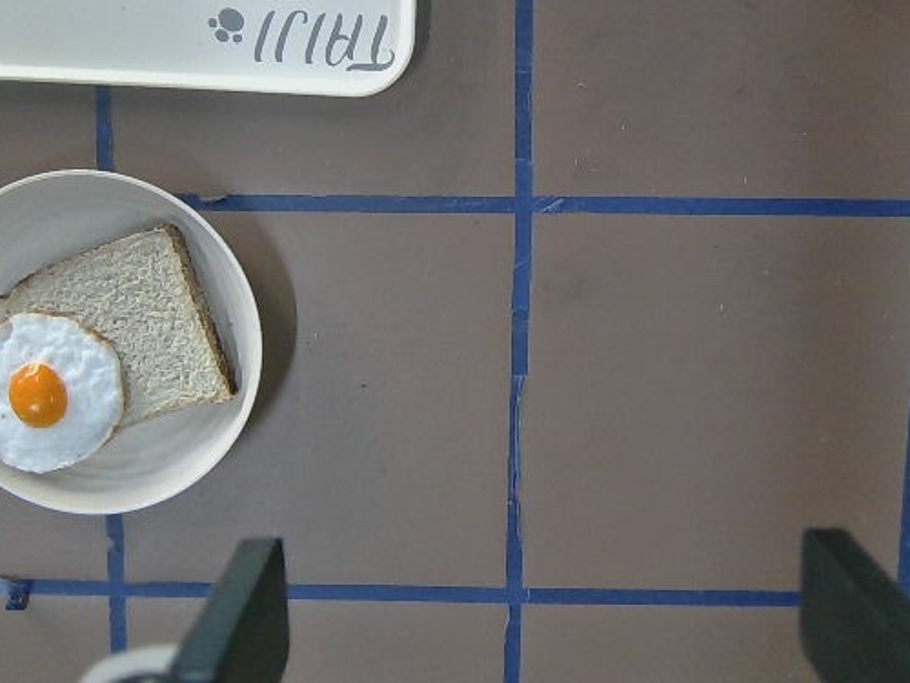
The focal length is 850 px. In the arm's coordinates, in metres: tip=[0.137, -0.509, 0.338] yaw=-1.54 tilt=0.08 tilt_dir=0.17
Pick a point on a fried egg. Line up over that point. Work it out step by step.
Fried egg: pixel (44, 390)
Spot straight below the gripper: (504, 323)
Offset right in the image ≈ -0.261 m
Offset up in the image ≈ -0.030 m
Image right, in the arm's axes = (cos(yaw), sin(yaw)) = (cos(-1.54), sin(-1.54)) = (0.031, -1.000)
Image up, in the arm's axes = (-sin(yaw), cos(yaw)) = (1.000, 0.031)
Move = offset right * image right + offset up * image up = -0.261 * (0.031, -1.000) + (-0.030) * (1.000, 0.031) = (-0.038, 0.260) m
New position = tip + move = (0.137, -0.509) + (-0.038, 0.260) = (0.099, -0.249) m
Length of the move = sqrt((-0.038)^2 + 0.260^2) = 0.263 m
Lined up to begin with (within 0.02 m)? 0.263 >= 0.02, so no
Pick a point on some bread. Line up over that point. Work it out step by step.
Bread: pixel (133, 290)
Spot straight below the gripper: (504, 323)
Offset right in the image ≈ -0.212 m
Offset up in the image ≈ 0.026 m
Image right, in the arm's axes = (cos(yaw), sin(yaw)) = (cos(-1.54), sin(-1.54)) = (0.031, -1.000)
Image up, in the arm's axes = (-sin(yaw), cos(yaw)) = (1.000, 0.031)
Move = offset right * image right + offset up * image up = -0.212 * (0.031, -1.000) + 0.026 * (1.000, 0.031) = (0.019, 0.213) m
New position = tip + move = (0.137, -0.509) + (0.019, 0.213) = (0.156, -0.296) m
Length of the move = sqrt(0.019^2 + 0.213^2) = 0.214 m
Lined up to begin with (within 0.02 m)? 0.214 >= 0.02, so no
